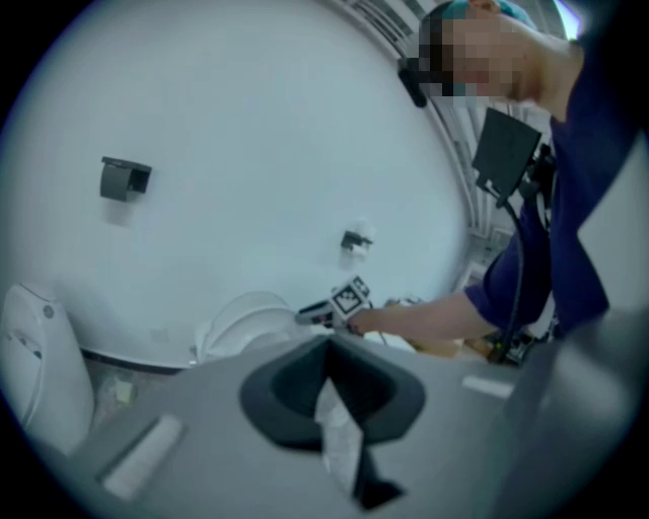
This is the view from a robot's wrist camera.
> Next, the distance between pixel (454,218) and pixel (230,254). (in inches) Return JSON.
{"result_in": 113.5}
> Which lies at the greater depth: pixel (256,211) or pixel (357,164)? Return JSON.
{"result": "pixel (357,164)"}
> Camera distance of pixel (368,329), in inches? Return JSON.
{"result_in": 14.0}
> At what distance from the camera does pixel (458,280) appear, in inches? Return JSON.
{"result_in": 148.0}
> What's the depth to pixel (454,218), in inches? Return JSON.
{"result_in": 76.9}
